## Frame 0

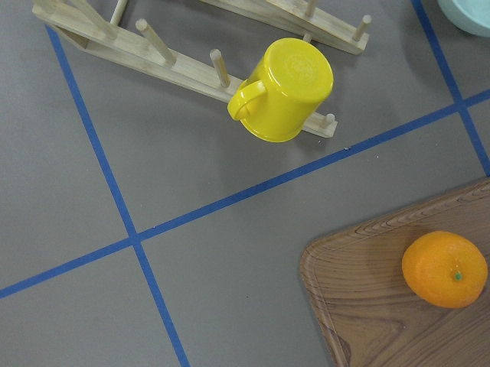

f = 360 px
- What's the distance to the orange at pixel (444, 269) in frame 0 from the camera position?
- 0.329 m
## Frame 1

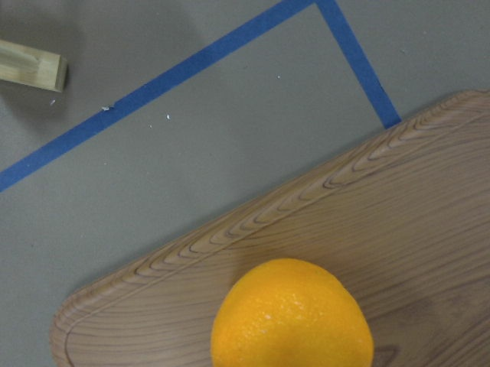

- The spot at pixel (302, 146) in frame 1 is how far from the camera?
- 0.202 m
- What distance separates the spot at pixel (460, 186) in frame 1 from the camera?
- 0.187 m
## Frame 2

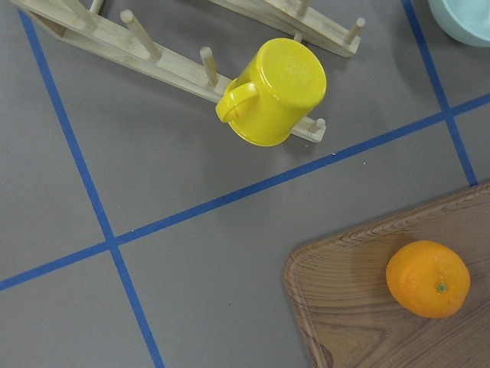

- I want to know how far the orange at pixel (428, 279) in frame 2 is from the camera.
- 0.329 m
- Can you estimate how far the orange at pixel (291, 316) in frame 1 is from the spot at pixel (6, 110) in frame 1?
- 0.194 m
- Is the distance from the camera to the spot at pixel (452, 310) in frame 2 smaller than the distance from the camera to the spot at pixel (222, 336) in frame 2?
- Yes
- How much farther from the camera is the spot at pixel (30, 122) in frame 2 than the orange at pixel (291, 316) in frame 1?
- 0.242 m
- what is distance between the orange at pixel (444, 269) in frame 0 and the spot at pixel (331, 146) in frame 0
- 0.167 m
